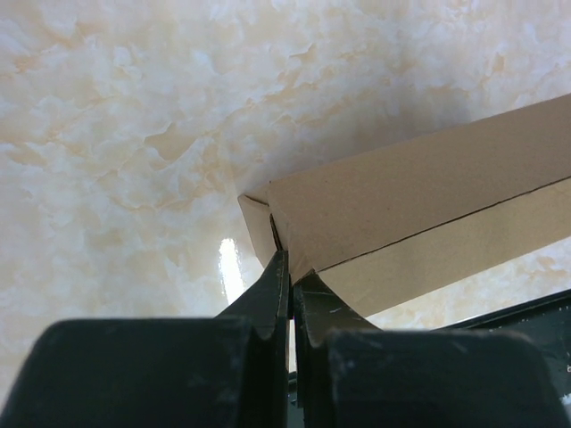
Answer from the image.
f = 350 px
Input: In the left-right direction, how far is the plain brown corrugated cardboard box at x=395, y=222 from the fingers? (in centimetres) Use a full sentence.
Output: With respect to the gripper tips, the lateral displacement of the plain brown corrugated cardboard box at x=395, y=222 is 4.5 cm to the right.
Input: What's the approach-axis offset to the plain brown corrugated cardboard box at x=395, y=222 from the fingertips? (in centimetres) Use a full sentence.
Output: Counting only the direction the gripper points, the plain brown corrugated cardboard box at x=395, y=222 is ahead of the jaw tips by 1.5 cm.
